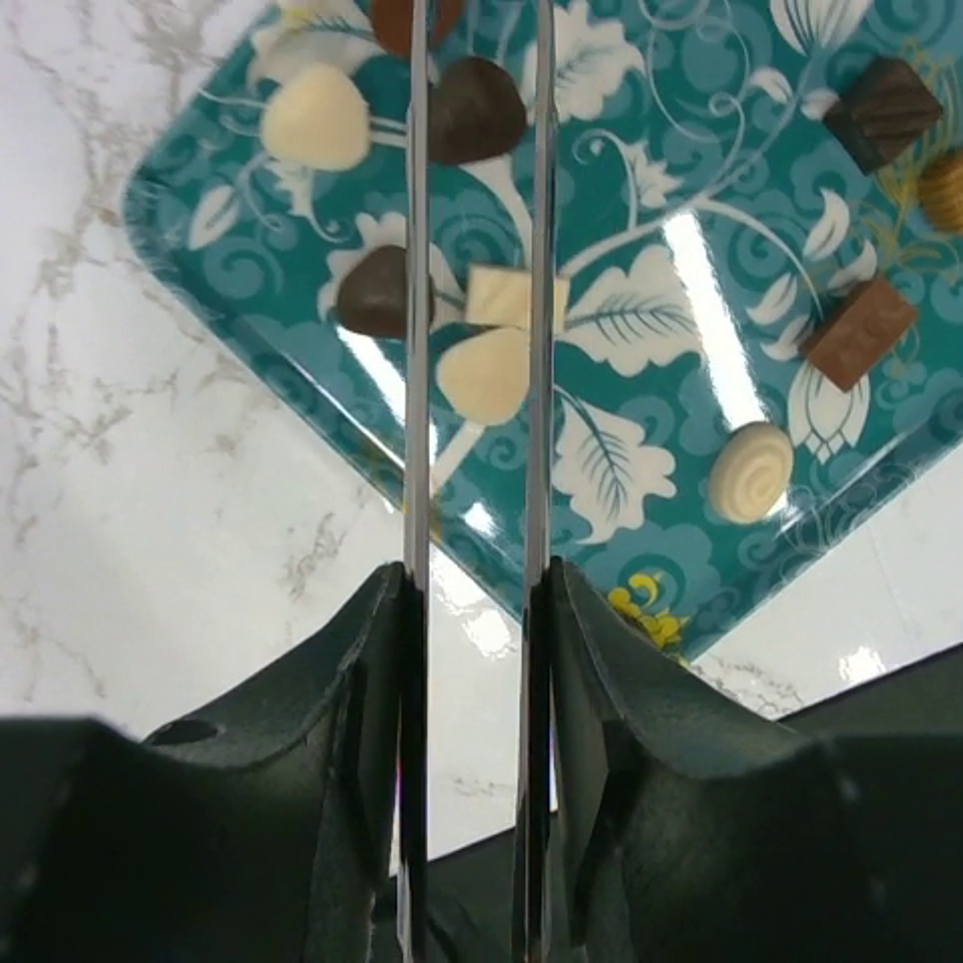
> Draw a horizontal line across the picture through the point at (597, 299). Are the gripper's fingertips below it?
Yes
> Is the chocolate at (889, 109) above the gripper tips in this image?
Yes
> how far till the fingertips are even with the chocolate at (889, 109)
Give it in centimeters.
Roughly 16.8cm
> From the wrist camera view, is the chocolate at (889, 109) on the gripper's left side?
No
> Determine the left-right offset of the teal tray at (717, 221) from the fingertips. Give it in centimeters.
Right by 8.2cm
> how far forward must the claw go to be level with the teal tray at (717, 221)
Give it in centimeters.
Roughly 16.1cm
